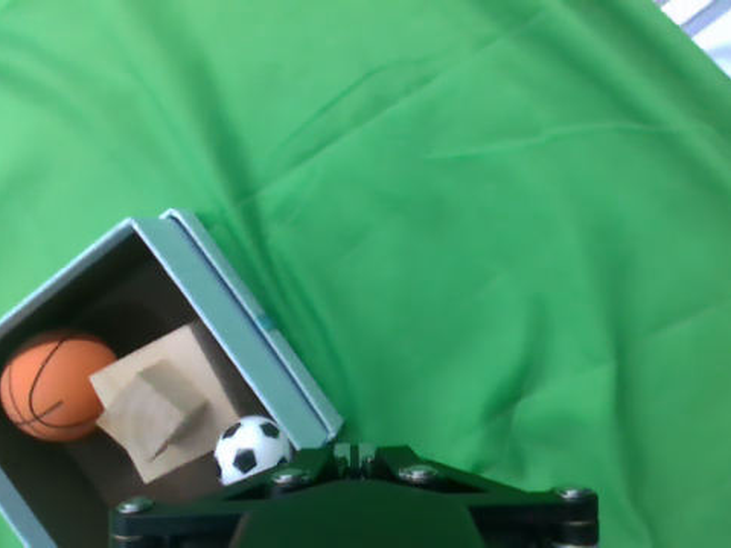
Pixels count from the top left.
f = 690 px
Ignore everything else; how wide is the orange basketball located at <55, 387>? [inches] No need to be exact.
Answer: 2 inches
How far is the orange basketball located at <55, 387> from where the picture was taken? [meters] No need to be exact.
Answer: 0.35 meters
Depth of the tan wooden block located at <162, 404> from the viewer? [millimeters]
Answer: 310 millimeters
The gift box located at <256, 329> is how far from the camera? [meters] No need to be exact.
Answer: 0.38 meters
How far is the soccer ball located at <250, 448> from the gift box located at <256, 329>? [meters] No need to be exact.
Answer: 0.08 meters
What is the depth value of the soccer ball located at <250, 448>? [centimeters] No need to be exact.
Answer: 31 centimeters
